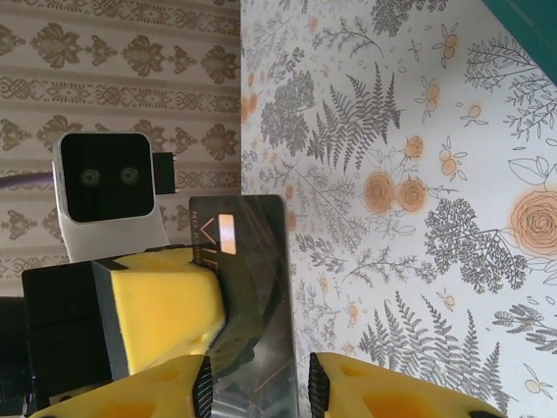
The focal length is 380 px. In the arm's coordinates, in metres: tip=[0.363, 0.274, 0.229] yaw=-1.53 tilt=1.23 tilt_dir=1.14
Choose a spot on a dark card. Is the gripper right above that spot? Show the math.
Dark card: pixel (248, 284)
Going straight down, the gripper lands at: (294, 364)
Gap right in the image ≈ -0.010 m
Gap up in the image ≈ 0.019 m
Image right, in the arm's axes = (cos(yaw), sin(yaw)) = (cos(-1.53), sin(-1.53)) = (0.041, -0.999)
Image up, in the arm's axes = (-sin(yaw), cos(yaw)) = (0.999, 0.041)
Move = gap right × image right + gap up × image up = -0.010 × (0.041, -0.999) + 0.019 × (0.999, 0.041) = (0.019, 0.011) m
New position = tip + move = (0.363, 0.274) + (0.019, 0.011) = (0.382, 0.285) m
Distance to move = √(0.019² + 0.011²) = 0.022 m
Lined up (within 0.02 m)? 0.022 ≥ 0.02, so no
